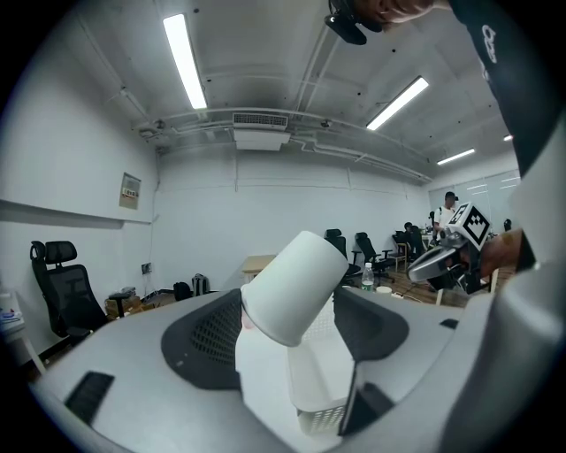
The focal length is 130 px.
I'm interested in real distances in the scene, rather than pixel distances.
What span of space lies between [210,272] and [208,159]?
2.27m

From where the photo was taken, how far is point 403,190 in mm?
3454

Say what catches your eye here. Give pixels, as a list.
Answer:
- cup (291, 287)

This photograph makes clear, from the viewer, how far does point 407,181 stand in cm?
356.7

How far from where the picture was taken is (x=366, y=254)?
104.13 inches

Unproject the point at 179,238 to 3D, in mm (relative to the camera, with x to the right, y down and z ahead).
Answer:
(-2016, 259, 2150)

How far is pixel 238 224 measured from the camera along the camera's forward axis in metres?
2.43

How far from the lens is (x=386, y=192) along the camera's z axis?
127.37 inches

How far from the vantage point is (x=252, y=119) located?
1726 mm

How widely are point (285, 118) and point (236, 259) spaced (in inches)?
102.36

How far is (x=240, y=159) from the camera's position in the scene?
2520 mm

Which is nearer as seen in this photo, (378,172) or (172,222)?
(172,222)

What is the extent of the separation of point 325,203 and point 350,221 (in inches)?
30.14

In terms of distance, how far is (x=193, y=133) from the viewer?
207.5 centimetres

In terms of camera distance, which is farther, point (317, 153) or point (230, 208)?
point (317, 153)

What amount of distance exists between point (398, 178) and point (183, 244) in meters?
6.05

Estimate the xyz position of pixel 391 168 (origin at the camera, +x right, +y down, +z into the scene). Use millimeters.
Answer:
(2853, -1528, 2905)

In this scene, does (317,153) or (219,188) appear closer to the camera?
(219,188)
